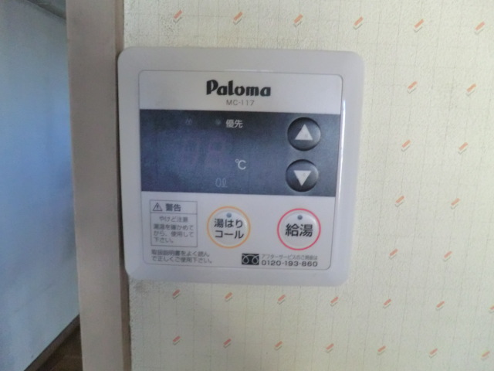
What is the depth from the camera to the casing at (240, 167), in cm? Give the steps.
Edges: (120, 166), (357, 166)
Real size across the view ≈ 11.8 cm
Size in the image = 357 − 120 = 237 px
Focal length ≈ 340 px
Depth = focal length × real size ÷ size in the image = 340 × 11.8 ÷ 237 = 16.9 cm
